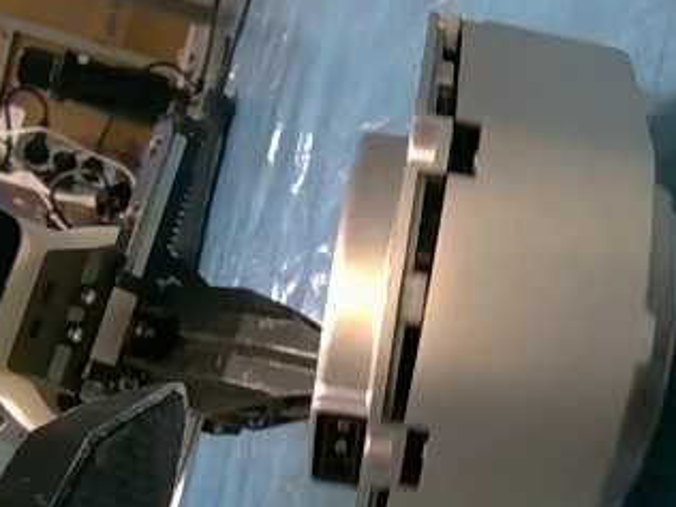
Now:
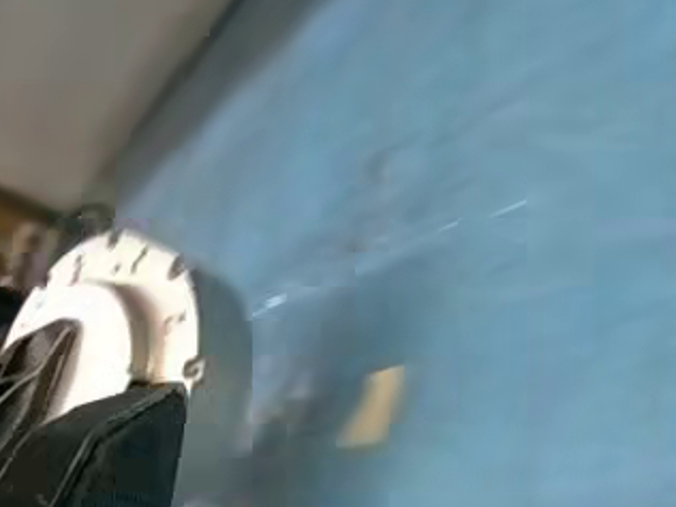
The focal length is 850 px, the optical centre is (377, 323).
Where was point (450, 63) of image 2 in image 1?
out of view
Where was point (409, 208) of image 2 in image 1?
out of view
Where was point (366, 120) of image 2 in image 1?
out of view
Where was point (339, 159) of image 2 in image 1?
out of view
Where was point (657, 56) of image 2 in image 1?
out of view
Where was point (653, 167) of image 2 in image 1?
out of view
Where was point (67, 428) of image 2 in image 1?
on the gripper
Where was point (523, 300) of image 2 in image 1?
out of view
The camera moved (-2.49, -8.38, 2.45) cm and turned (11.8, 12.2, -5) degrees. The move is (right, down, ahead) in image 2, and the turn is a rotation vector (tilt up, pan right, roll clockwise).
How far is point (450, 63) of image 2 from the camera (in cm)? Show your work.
In image 1: out of view, so can't triangulate
Estimated depth ≈ 31.7 cm
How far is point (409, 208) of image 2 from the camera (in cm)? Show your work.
In image 1: out of view, so can't triangulate
Estimated depth ≈ 29.5 cm
